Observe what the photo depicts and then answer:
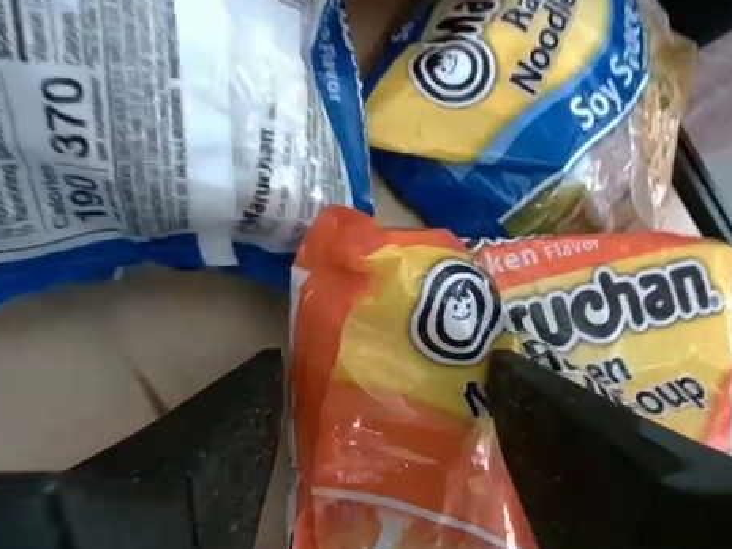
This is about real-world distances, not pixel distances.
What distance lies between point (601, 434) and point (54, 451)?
0.094 meters

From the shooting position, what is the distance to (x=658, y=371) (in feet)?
0.408

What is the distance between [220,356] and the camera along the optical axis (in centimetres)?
11.3

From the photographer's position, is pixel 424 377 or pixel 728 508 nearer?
pixel 728 508

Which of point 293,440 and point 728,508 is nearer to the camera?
point 728,508

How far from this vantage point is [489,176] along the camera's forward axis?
14.8 centimetres

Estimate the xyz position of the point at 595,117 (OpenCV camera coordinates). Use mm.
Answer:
(67, -46, 154)

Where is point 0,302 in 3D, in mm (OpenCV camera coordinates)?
(-65, 5, 86)

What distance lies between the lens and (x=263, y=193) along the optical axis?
9.5 centimetres

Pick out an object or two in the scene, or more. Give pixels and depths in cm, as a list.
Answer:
- orange packet (403, 424): 10.2 cm

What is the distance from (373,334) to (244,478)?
0.037m

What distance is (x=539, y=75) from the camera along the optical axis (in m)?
0.152

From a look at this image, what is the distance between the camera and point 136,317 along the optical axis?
10.5 cm

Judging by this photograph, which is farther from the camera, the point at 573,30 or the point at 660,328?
the point at 573,30

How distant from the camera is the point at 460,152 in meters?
0.145

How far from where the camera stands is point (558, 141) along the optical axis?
0.488 ft

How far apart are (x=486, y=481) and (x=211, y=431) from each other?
0.061m

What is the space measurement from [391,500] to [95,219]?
0.077m
